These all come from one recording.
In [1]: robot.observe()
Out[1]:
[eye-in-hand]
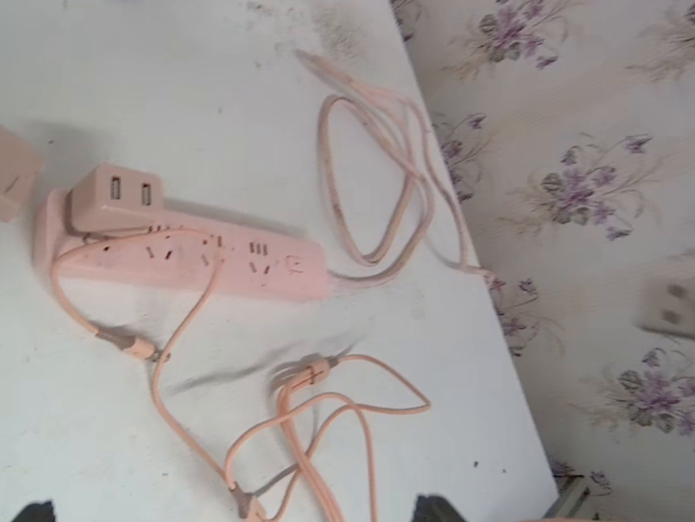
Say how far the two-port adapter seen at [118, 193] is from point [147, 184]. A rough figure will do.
0.02 meters
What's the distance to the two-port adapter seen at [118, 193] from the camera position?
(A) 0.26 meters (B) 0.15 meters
A
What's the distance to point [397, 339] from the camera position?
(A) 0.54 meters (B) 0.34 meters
A
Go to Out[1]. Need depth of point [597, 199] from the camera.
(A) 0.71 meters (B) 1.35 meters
A
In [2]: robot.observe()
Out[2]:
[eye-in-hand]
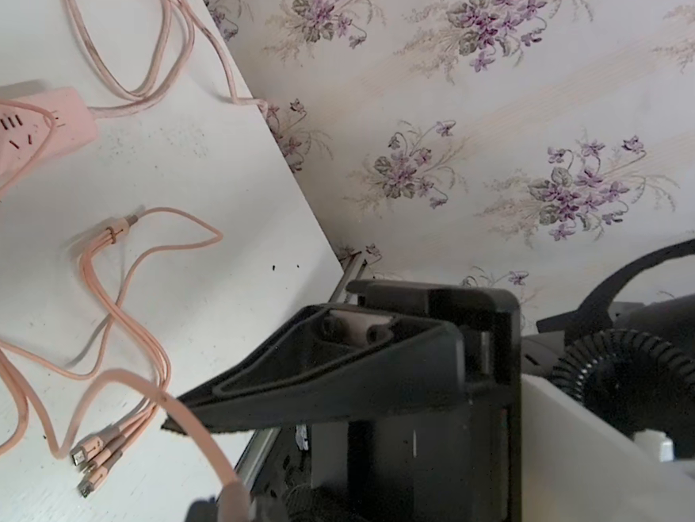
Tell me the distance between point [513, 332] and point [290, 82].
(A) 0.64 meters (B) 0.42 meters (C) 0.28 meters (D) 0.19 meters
A
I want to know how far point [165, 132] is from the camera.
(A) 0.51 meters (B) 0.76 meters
A
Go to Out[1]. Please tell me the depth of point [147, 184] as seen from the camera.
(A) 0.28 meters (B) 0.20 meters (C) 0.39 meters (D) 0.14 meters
A
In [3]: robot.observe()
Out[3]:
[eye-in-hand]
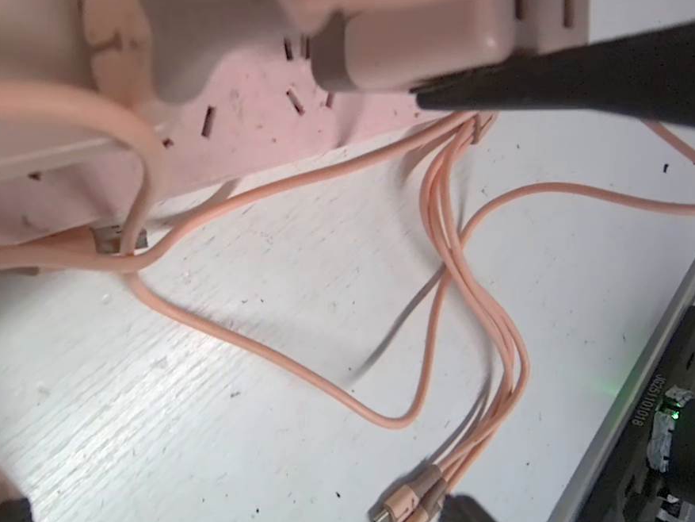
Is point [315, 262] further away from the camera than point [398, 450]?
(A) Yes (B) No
B
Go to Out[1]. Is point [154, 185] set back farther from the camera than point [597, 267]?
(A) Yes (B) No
B
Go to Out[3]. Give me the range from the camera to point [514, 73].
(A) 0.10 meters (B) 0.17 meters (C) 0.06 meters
A
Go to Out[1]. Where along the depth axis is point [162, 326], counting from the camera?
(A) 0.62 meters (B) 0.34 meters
B
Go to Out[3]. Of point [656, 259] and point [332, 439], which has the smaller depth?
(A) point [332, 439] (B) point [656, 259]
A
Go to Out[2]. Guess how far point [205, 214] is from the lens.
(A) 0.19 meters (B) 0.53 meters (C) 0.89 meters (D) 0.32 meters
B
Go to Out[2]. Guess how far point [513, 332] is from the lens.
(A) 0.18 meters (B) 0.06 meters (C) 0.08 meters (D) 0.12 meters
A
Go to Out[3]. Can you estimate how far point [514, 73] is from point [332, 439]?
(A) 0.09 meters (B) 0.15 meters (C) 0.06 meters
B
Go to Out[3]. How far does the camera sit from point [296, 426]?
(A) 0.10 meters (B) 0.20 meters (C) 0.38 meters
B
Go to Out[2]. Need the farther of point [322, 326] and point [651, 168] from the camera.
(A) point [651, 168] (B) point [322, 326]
A
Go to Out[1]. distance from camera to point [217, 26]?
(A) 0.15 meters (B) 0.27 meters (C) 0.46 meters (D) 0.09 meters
C
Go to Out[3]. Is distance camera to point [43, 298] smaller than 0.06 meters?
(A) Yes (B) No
B
